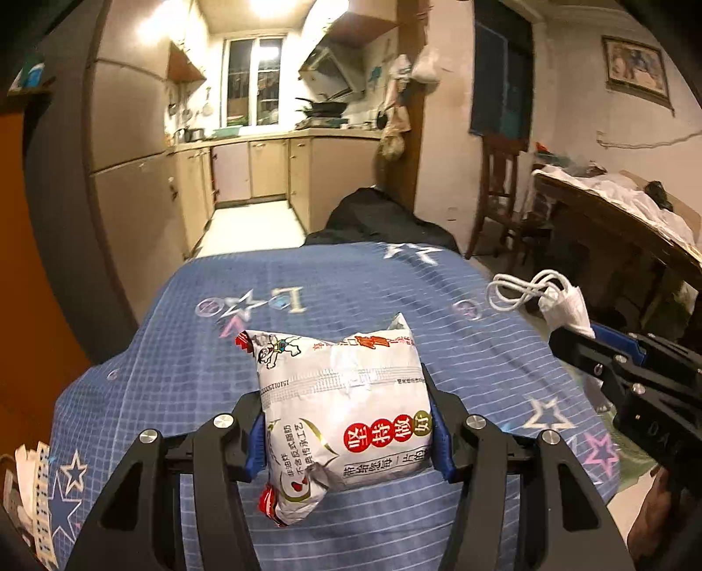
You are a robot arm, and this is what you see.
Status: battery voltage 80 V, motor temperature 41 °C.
Where along the depth axis is the spot at (432,204), counting from the camera? Round it. Answer in a sentence.
Answer:
The depth of the spot at (432,204) is 5 feet.
Estimate how far from the lens the spot at (399,195) is. Round it. Answer in a sentence.
Answer:
From where the picture was taken, the spot at (399,195) is about 5 feet away.
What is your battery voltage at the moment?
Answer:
My battery voltage is 80 V.
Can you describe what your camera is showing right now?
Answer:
My gripper's two dark fingers are around a white printed packet above a blue cloth decorated with stars, with a kitchen behind it, a chair and a cluttered table to the right, and another dark gripper at the right edge.
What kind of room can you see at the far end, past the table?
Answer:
It's a kitchen, with cabinets, a counter and a window.
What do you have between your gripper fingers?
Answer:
A white packet with red and black printing is between my gripper fingers.
